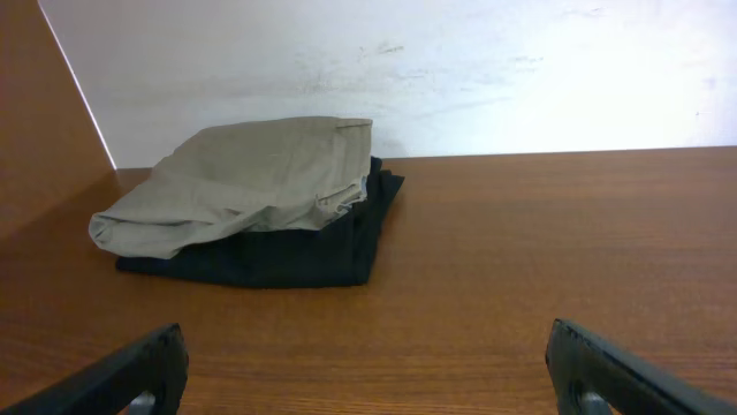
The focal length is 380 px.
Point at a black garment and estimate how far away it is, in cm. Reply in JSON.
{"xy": [282, 258], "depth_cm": 36.3}
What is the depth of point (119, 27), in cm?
56.3
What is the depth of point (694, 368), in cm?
26.2
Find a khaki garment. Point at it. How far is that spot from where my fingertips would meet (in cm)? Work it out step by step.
Where the fingertips would meet: at (366, 341), depth ~ 9.5 cm
Khaki garment: at (261, 176), depth ~ 44.1 cm
Ahead = object depth - fingertip depth = 44.1 - 9.5 = 34.6 cm
Right of the fingertips ~ -12.6 cm
Down from the fingertips ~ -7.1 cm
Straight-line distance = sqrt(ahead**2 + right**2 + down**2) = sqrt(34.6**2 + (-12.6)**2 + (-7.1)**2) = 37.5 cm
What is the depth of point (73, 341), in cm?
33.0
